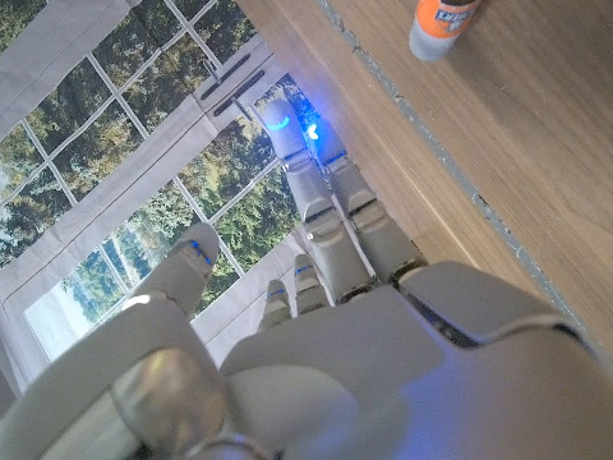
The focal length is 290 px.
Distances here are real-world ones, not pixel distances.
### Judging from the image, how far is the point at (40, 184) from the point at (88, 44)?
roughly 11.5in

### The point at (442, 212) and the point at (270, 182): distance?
roughly 12.3in

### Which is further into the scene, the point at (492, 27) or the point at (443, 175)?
the point at (443, 175)

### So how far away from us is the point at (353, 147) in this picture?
roughly 18.7in

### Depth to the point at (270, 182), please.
roughly 21.2in

